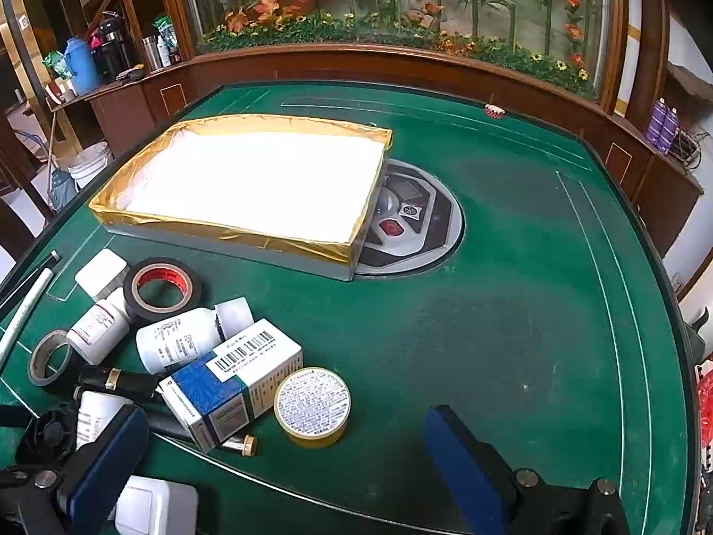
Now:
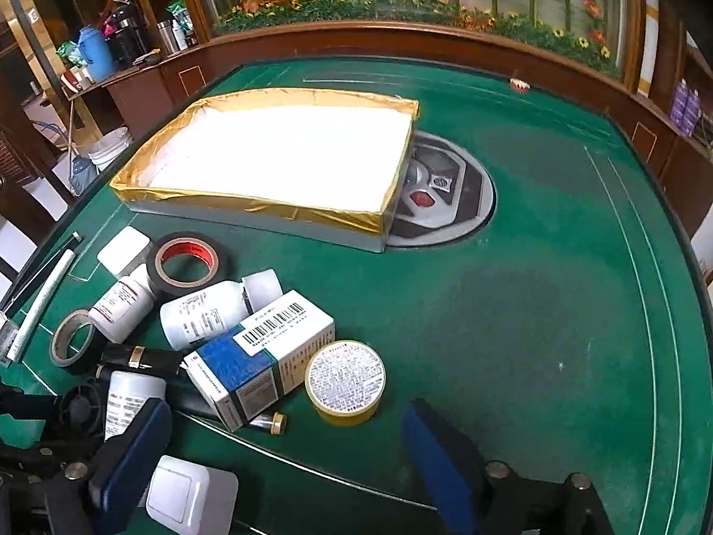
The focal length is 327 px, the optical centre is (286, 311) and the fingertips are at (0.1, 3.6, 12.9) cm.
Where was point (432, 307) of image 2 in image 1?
[399, 335]
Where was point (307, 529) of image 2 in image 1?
out of view
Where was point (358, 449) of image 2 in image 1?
[327, 470]
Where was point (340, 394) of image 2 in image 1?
[308, 419]
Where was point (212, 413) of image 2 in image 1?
[186, 435]
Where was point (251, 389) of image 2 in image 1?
[223, 414]
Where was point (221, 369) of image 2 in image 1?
[195, 394]
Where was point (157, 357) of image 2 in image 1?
[133, 380]
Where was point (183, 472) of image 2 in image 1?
[146, 488]
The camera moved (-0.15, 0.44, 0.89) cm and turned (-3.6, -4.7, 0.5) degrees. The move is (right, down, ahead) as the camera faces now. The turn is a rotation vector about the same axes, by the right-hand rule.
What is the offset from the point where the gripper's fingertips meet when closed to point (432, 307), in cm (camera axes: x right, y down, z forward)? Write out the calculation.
Same point in image 1: (399, 335)
Lens distortion: small
Without the rotation = (399, 335) rotated by (3.6, 4.7, -0.5) degrees = (430, 314)
Shift in y = 314 - 307 = 7 px, too small to triangulate
Depth by eye ≈ 20.1 cm
Right of the camera ≈ 9.7 cm
Down from the camera ≈ -0.2 cm
Offset = (right, down, depth) - fingertips = (9.7, -0.2, 20.1) - (0.1, 3.6, 12.9) = (9.6, -3.8, 7.2) cm
Is that point where the fingertips would close? no
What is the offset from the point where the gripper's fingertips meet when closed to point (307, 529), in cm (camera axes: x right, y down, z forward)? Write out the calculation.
Same point in image 1: out of view, so can't triangulate
Depth by eye ≈ 14.8 cm
Right of the camera ≈ 1.1 cm
Down from the camera ≈ 11.8 cm
Offset = (right, down, depth) - fingertips = (1.1, 11.8, 14.8) - (0.1, 3.6, 12.9) = (1.0, 8.2, 1.9) cm
Is that point where the fingertips would close? no
